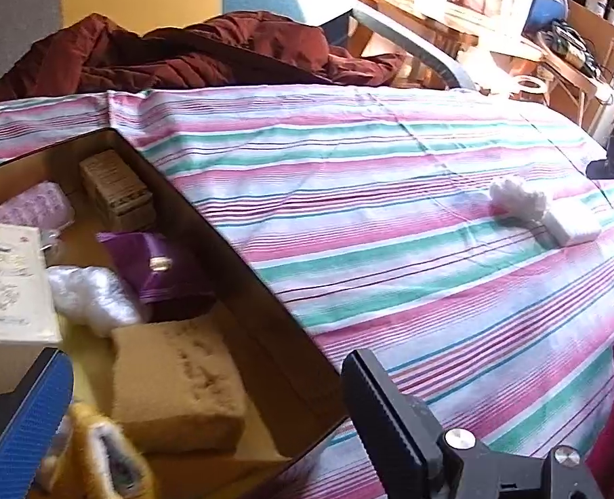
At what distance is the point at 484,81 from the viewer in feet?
3.773

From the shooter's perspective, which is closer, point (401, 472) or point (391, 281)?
point (401, 472)

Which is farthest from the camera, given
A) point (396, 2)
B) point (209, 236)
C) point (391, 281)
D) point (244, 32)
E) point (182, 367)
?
point (396, 2)

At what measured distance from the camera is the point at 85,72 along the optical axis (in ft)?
1.663

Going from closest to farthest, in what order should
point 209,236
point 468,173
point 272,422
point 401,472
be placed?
1. point 401,472
2. point 272,422
3. point 209,236
4. point 468,173

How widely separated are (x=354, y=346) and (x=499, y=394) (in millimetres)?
117

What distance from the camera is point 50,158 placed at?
10.73 inches

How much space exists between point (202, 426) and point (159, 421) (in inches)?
0.84

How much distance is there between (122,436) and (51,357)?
0.269 feet

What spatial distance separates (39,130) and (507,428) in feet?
1.649

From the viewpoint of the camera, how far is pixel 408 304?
306mm

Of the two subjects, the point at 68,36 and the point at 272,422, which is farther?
the point at 68,36

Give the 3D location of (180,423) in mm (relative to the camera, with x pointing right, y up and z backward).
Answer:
(-54, -80, -171)

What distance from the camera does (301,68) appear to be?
0.630m

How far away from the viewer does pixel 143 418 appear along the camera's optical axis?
161mm

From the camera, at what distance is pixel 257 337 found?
9.70 inches

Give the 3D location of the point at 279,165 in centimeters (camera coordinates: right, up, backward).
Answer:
(-2.5, 7.9, -39.1)

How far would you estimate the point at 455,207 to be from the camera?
0.417m

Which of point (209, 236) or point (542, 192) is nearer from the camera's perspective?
point (209, 236)

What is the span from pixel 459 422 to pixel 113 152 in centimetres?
32.3

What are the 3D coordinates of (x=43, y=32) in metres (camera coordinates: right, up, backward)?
(-0.575, 0.508, -0.716)

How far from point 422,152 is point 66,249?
0.395m

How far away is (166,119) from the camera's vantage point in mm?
410
